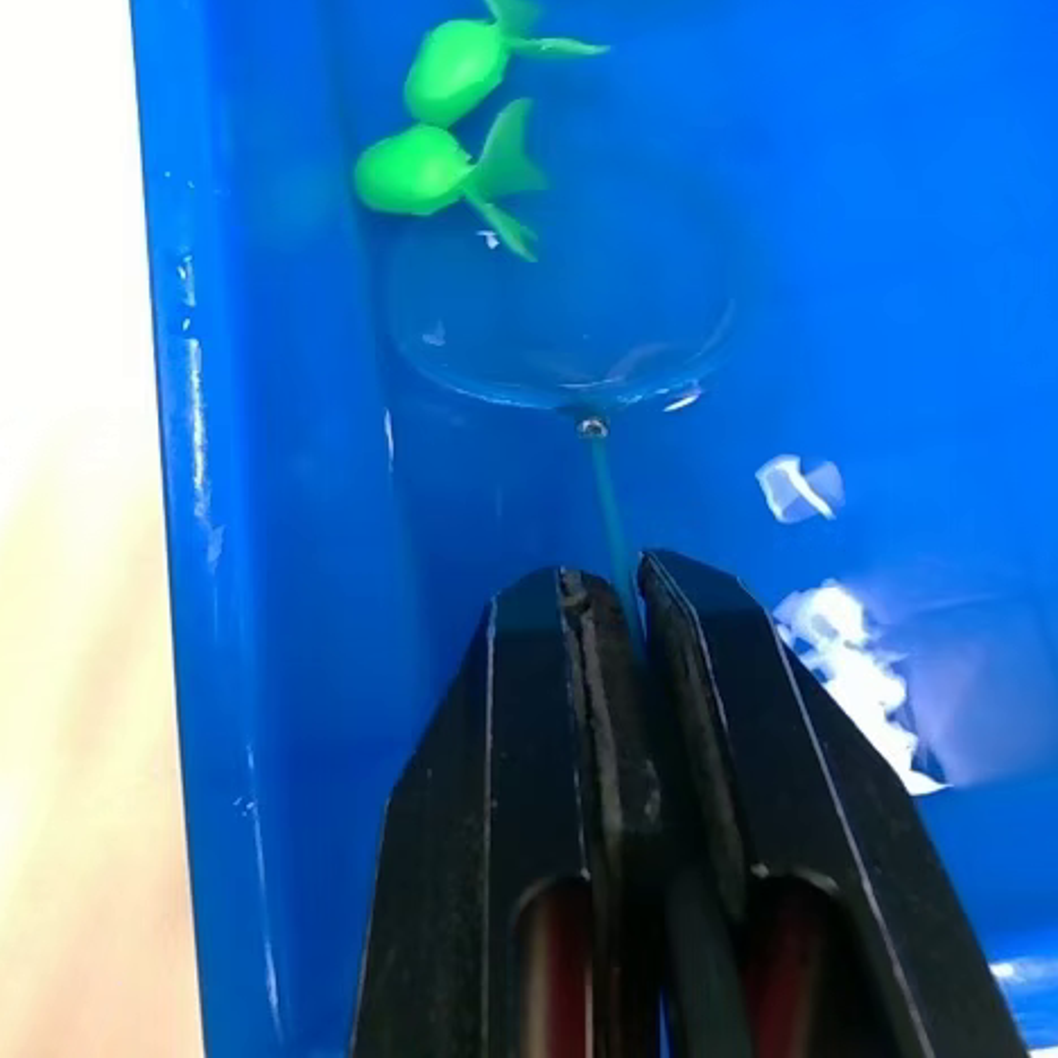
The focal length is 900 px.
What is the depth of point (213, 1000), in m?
0.080
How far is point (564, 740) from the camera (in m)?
0.063
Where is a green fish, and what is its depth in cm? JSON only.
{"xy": [417, 170], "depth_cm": 15.3}
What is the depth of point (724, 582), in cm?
8.0
